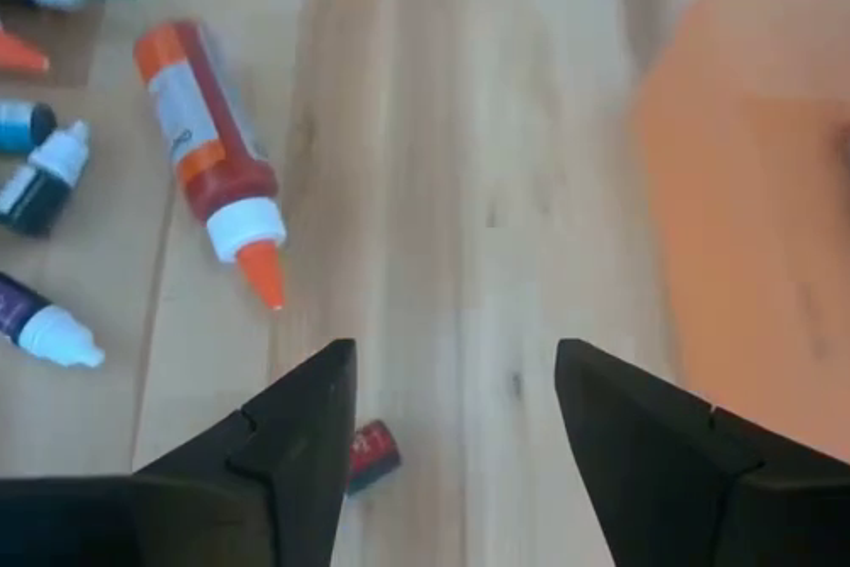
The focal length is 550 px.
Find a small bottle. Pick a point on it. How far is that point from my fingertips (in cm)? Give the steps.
Where the fingertips would meet: at (459, 360), depth ≈ 10.9 cm
Small bottle: at (5, 304), depth ≈ 18.9 cm
Ahead = object depth - fingertip depth = 18.9 - 10.9 = 8.0 cm
Right of the fingertips ≈ -14.8 cm
Down from the fingertips ≈ -0.5 cm
Distance = √(ahead² + right² + down²) = √(8.0² + (-14.8)² + (-0.5)²) = 16.8 cm
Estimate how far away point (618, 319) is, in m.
0.247
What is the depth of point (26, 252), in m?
0.210
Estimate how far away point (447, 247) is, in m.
0.243
